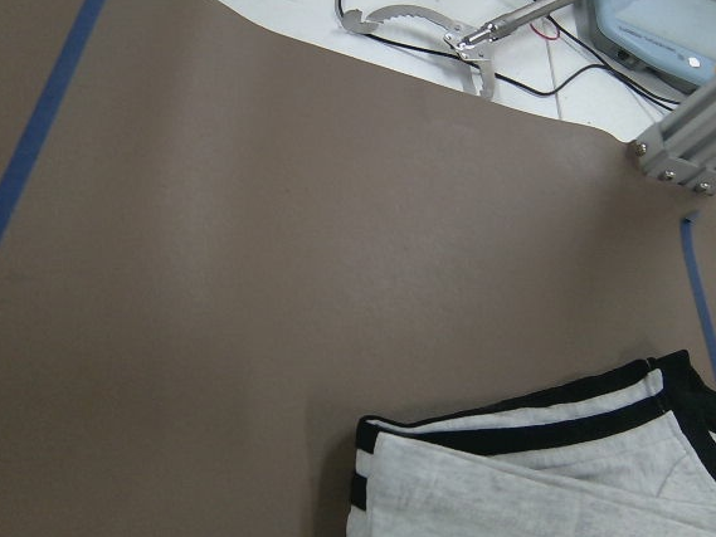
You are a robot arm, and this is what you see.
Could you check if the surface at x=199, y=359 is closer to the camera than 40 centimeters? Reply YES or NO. YES
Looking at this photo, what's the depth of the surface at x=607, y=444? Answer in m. 0.298 meters
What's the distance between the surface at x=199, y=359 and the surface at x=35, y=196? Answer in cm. 10.3 centimeters
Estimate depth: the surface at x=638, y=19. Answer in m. 0.691 meters
